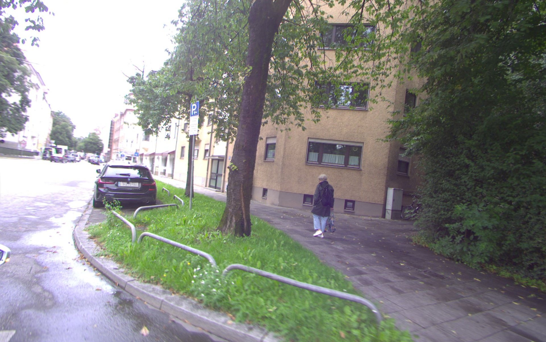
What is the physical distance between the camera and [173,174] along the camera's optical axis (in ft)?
104

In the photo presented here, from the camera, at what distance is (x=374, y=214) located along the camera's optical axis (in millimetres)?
13260

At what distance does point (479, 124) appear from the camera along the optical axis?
22.0 ft

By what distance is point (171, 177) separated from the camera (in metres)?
33.1

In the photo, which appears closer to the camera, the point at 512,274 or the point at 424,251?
the point at 512,274

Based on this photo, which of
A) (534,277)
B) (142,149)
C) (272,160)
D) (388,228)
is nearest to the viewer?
(534,277)

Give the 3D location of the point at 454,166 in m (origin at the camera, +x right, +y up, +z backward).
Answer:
(4.56, 0.31, -7.09)

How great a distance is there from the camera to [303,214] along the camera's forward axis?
11579 mm

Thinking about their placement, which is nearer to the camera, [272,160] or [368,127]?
[368,127]

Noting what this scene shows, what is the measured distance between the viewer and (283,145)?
46.9 feet

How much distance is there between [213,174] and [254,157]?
17.0 metres

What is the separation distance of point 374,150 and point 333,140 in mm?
2018

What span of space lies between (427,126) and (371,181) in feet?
17.4

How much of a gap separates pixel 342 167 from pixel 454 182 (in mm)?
6771

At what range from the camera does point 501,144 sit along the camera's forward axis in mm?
6106

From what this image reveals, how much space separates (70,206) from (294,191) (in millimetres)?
9130

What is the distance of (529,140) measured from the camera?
223 inches

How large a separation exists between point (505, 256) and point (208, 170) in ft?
64.8

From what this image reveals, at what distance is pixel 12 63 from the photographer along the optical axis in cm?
4286

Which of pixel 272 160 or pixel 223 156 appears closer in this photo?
pixel 272 160

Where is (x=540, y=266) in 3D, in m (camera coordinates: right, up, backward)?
(5.44, -1.71, -5.72)

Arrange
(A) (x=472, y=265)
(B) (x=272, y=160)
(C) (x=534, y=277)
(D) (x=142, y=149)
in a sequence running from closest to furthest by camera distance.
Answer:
(C) (x=534, y=277) → (A) (x=472, y=265) → (B) (x=272, y=160) → (D) (x=142, y=149)

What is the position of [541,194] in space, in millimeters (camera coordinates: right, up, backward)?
(4917, -284, -5165)
